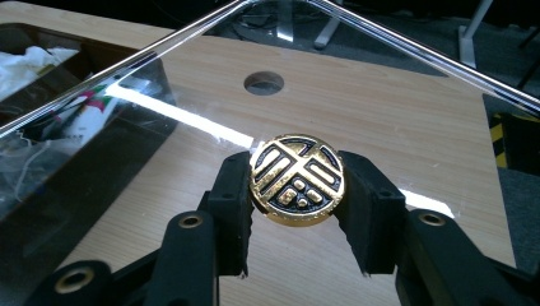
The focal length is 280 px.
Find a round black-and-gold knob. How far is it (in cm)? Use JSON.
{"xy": [297, 180], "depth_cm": 8.8}
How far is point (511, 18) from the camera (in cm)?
166.6
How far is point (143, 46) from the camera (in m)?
0.404
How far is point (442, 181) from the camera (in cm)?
25.0
